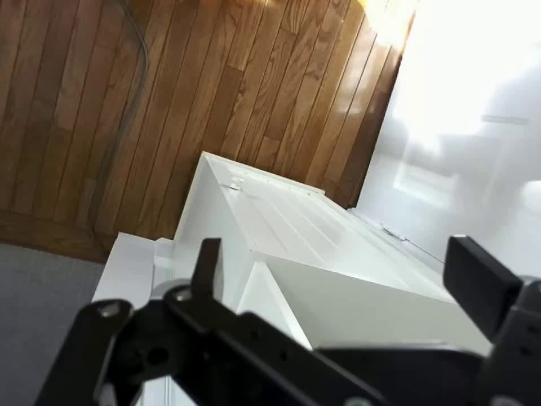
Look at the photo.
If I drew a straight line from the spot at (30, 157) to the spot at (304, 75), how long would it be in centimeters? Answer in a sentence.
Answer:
It comes to 78.6 centimeters.
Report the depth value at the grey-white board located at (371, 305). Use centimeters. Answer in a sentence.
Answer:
The grey-white board located at (371, 305) sits about 48.6 centimeters away.
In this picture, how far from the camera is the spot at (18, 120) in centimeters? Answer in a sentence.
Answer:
It's about 104.3 centimeters away.
